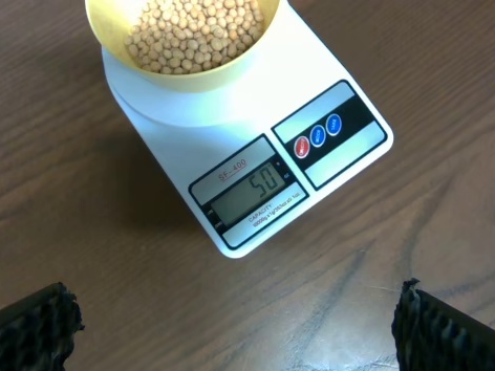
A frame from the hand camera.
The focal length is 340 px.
Moving the bowl at (113, 15) horizontally to reach the display: right or left? Answer: right
The bowl at (113, 15) remains still. In the picture, must the display travel down or up to get to it? Answer: up
If the bowl at (113, 15) were picked up and set down at the white scale at (258, 143), which way would it have moved across the image: left or right? Answer: right
In the robot's view, is the display narrower than 0.05 m? Answer: Yep
Which vertical direction in the image is the bowl at (113, 15) from the white scale at (258, 143)? Answer up or down. Answer: up
